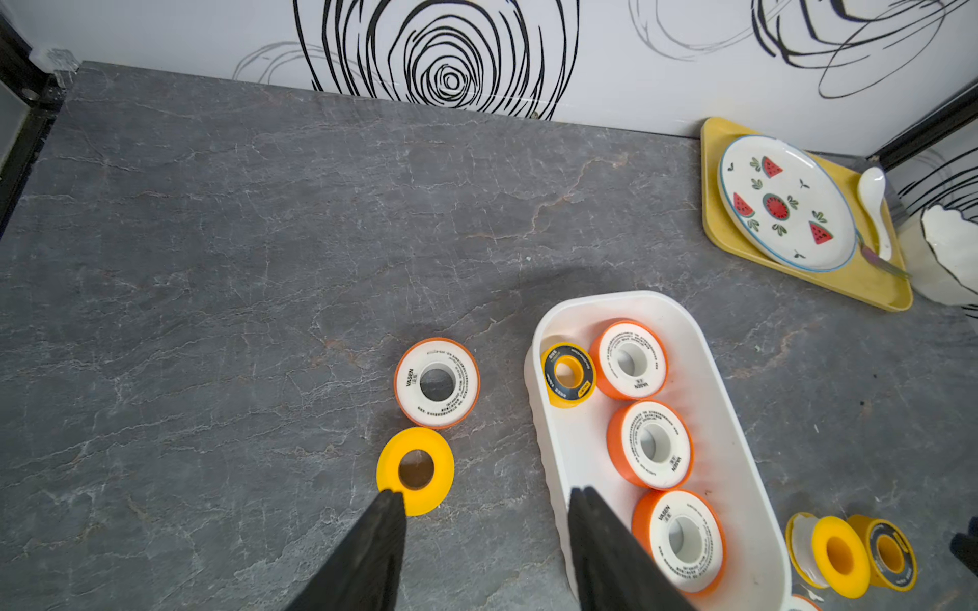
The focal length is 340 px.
**Along the gripper's pointing direction, how far is the fingertip plane from the orange-and-white spool seen at column 626, row 342? I need it in millimeters. Use a full sentence.**
For the fingertips to be even with the orange-and-white spool seen at column 626, row 342, the arm must advance 220 mm.

**How much further along its pointing direction must the tool tip go to reach the level of the yellow spool seen at column 419, row 438? I need it in millimeters. Use a full sentence.**
Ignoring sideways offset, the yellow spool seen at column 419, row 438 is ahead of the fingertips along the tool axis by 134 mm.

**Relative to my gripper, is the yellow spool seen at column 419, row 438 on the left or the right? Use a full sentence.**
To center on the yellow spool seen at column 419, row 438, the arm must translate left.

